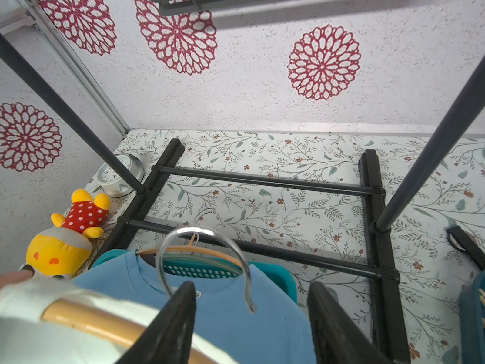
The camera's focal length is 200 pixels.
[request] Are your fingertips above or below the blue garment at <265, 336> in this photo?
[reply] Above.
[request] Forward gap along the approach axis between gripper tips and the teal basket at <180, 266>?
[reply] Approx. 0.178m.
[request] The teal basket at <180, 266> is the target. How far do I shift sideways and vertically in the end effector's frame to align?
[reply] Left: 0.121m / down: 0.185m.
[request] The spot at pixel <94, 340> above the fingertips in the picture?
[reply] No.
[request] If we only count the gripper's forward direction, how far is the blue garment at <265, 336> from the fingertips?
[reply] Approx. 0.075m.
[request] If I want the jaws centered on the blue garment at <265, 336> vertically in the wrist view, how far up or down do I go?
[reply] Down: 0.176m.
